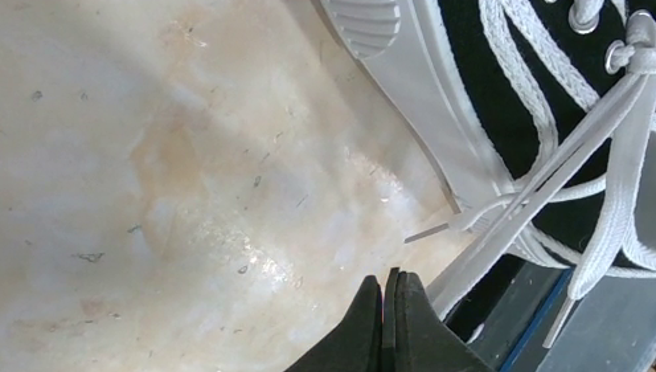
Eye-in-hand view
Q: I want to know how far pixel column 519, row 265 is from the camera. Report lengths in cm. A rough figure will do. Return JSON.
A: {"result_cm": 31}
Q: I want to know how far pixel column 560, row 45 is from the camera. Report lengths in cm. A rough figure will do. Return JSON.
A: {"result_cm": 14}
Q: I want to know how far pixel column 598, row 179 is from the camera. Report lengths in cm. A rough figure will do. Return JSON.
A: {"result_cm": 17}
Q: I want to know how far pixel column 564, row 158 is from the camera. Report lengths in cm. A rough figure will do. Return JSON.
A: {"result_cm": 15}
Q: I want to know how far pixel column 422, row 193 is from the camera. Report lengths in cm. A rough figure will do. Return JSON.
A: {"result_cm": 22}
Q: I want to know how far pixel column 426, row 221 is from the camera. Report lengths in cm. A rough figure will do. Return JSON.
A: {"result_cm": 23}
